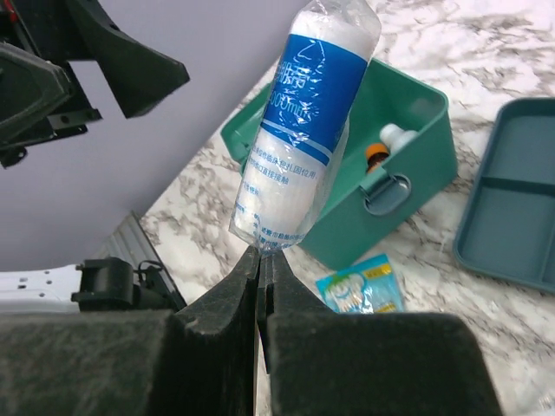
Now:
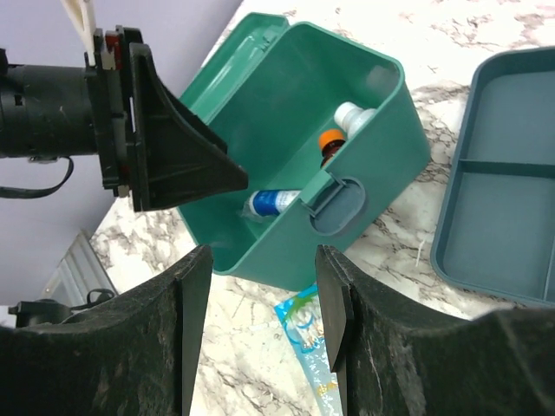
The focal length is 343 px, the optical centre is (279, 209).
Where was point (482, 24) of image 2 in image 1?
[508, 75]
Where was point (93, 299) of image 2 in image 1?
[143, 267]
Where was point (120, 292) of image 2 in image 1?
[167, 266]
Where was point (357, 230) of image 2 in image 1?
[394, 223]
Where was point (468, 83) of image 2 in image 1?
[493, 119]
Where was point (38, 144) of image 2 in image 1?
moved
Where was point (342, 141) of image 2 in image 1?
[387, 154]
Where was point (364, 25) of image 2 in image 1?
[409, 64]
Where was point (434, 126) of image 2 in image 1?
[462, 149]
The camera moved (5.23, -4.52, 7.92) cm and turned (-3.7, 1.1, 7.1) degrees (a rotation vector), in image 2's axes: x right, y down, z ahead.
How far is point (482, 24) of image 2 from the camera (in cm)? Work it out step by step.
In image 1: (508, 75)
Lens distortion: small
With the camera's turn undone = (508, 75) rotated by (3.7, -1.1, -7.1) degrees = (485, 23)
Parallax in x = 485 - 482 = 3 px, too small to triangulate
Depth by eye ≈ 35.3 cm
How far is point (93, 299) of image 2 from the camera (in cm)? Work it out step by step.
In image 1: (143, 267)
Lens distortion: small
With the camera's turn undone = (143, 267) rotated by (3.7, -1.1, -7.1) degrees = (144, 261)
Parallax in x = 144 - 93 = 51 px
Pixels from centre = 144 - 279 = -135 px
Depth = (focal length · move right - pixels from centre · move ahead) / parallax = (343 · 5.23 - (-135) · 7.92) / 51 = (1793.89 - (-1069.2)) / 51 = 2863.09 / 51 = 56.1 cm
